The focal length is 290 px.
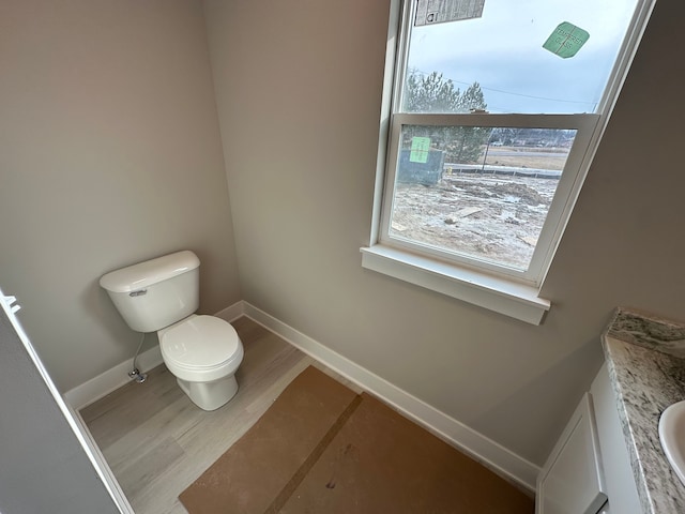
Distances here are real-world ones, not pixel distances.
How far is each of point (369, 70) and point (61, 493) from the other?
1431 mm

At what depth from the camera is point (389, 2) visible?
39.6 inches

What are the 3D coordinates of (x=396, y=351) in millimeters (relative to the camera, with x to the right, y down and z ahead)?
(284, 497, 1510)

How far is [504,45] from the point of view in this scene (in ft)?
3.05

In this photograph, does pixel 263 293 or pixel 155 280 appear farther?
pixel 263 293

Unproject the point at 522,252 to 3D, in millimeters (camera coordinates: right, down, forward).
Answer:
(691, -18, 1103)

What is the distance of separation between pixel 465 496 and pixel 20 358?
158cm

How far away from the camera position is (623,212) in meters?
0.83

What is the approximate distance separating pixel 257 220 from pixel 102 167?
0.78 meters

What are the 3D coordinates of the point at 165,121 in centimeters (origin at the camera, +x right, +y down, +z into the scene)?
(-93, -71, 151)

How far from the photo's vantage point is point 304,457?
1.37 meters

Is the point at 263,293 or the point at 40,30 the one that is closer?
the point at 40,30

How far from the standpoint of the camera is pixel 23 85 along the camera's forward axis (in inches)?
43.6

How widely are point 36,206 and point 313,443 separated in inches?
64.6

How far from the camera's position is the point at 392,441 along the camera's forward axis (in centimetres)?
145

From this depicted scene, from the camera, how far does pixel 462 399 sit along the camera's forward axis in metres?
1.37

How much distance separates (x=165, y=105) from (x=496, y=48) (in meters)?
1.53

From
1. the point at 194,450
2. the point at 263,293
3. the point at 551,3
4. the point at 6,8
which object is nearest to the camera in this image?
the point at 551,3

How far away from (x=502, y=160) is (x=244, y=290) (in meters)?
1.90

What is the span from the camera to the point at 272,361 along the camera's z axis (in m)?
1.90

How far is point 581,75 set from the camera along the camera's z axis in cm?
85

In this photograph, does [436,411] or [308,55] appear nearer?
[308,55]

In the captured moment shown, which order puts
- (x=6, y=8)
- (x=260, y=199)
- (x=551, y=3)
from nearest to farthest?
(x=551, y=3) < (x=6, y=8) < (x=260, y=199)
